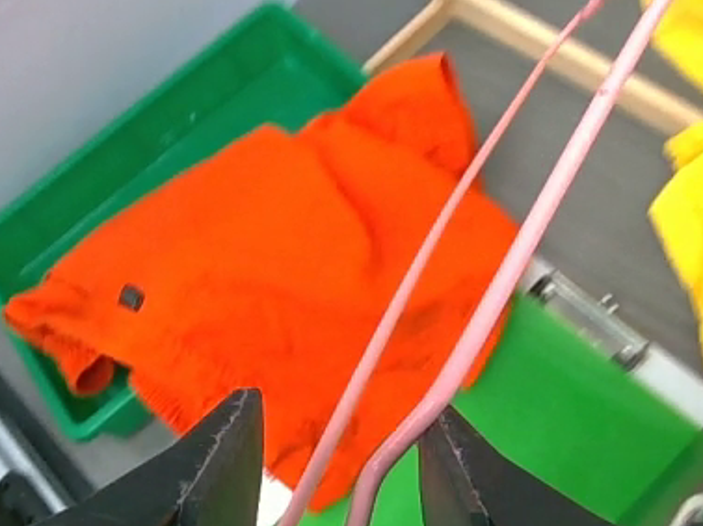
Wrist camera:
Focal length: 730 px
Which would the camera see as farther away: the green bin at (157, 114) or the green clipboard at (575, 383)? The green bin
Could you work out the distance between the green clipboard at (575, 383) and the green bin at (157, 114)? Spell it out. Seventeen inches
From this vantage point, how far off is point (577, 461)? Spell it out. Nineteen inches
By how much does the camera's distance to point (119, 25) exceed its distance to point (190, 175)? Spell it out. Six inches
